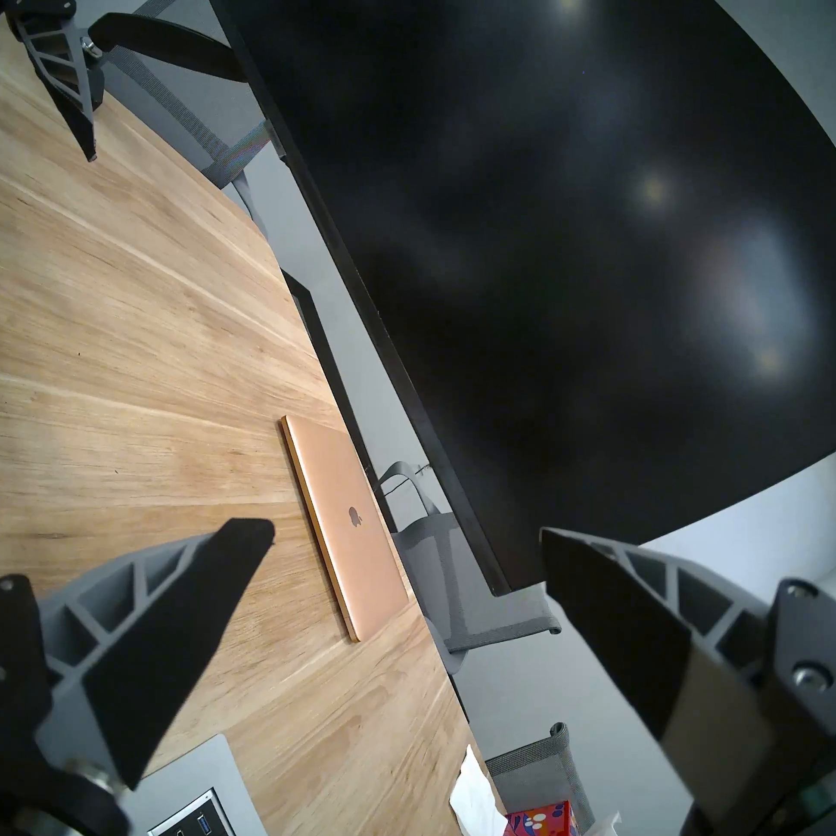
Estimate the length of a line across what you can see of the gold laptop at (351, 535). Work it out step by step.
Actual size ≈ 30.6 cm
Edges: (313, 422), (383, 627)
Size in the image = √((383 - 313)² + (627 - 422)²) = 217 px
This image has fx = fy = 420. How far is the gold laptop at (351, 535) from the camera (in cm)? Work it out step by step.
Distance from the camera = focal length · actual size / size in the image = 420 · 30.6 / 217 = 59.2 cm
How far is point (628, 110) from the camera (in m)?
0.245
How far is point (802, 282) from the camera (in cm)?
21.6
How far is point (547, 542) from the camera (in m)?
0.110
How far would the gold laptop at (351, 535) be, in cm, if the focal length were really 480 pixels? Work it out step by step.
Distance from the camera = focal length · actual size / size in the image = 480 · 30.6 / 217 = 67.7 cm
